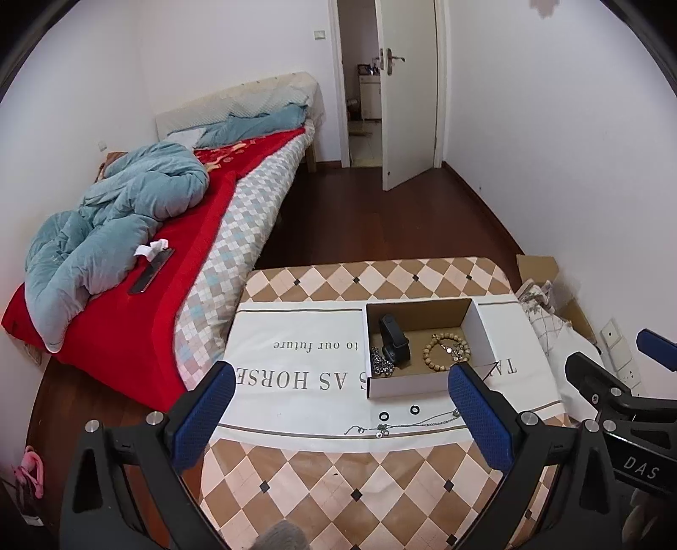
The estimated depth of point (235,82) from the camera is 157 centimetres.
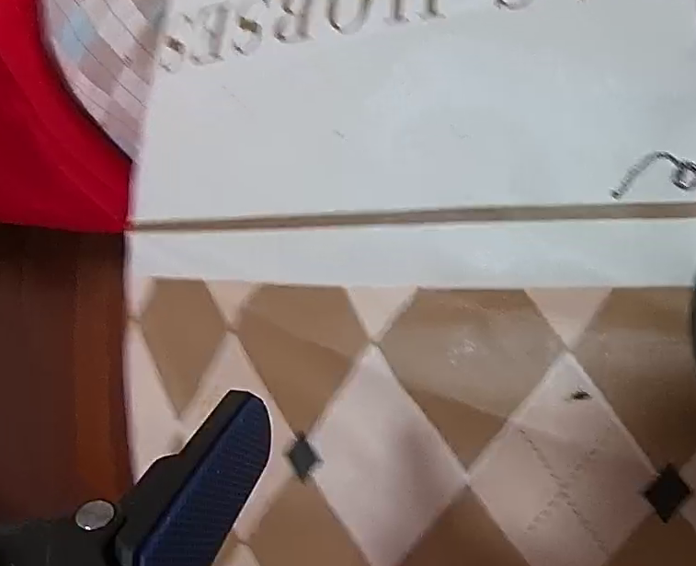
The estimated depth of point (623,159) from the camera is 15 centimetres.
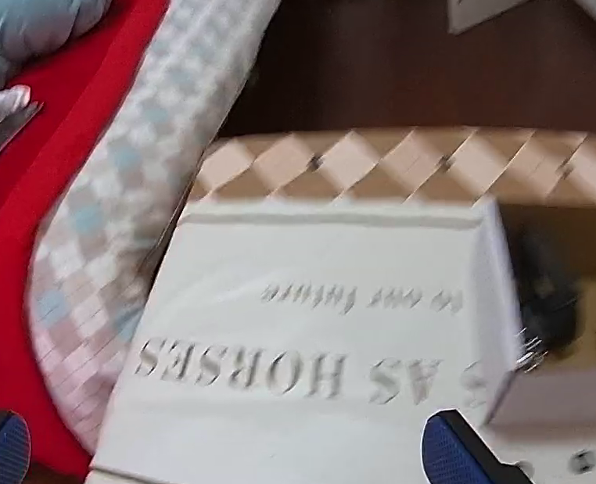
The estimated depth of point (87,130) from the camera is 48 centimetres.
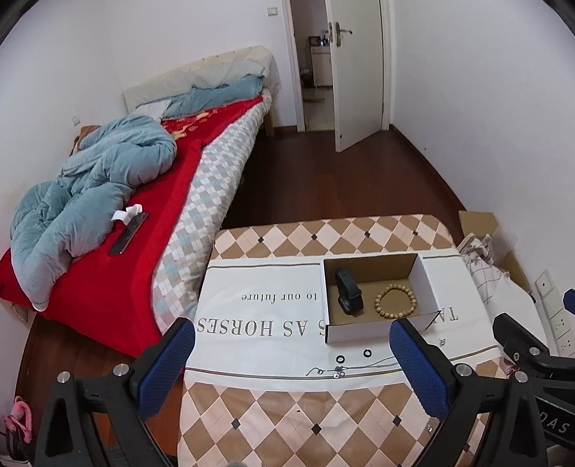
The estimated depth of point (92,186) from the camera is 72 centimetres.
